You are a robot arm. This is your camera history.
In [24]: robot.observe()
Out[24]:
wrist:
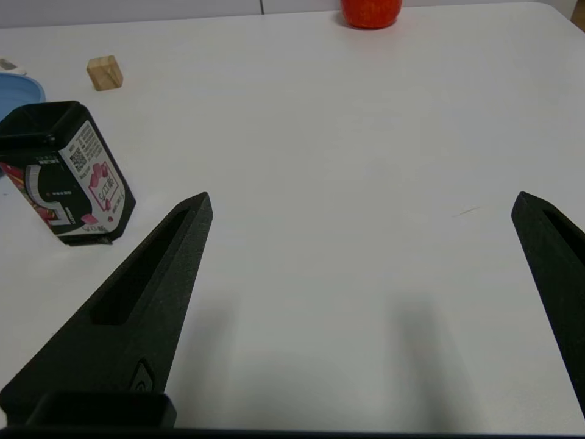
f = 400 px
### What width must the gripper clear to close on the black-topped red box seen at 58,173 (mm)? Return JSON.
{"value_mm": 55}

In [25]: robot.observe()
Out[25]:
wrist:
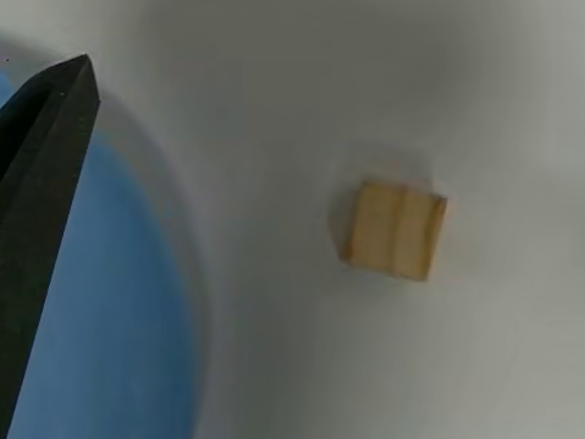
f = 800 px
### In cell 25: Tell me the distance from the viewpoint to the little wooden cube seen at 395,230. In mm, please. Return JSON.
{"value_mm": 228}

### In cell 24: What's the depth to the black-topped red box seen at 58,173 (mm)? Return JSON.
{"value_mm": 217}

